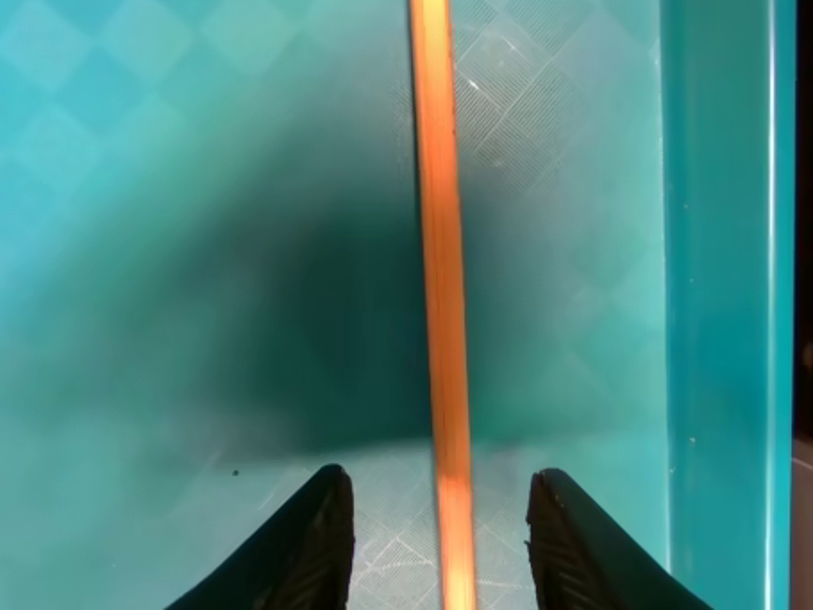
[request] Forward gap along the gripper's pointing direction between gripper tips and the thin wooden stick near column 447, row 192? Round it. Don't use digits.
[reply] Three centimetres.
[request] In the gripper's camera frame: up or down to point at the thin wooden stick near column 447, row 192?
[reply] Up.
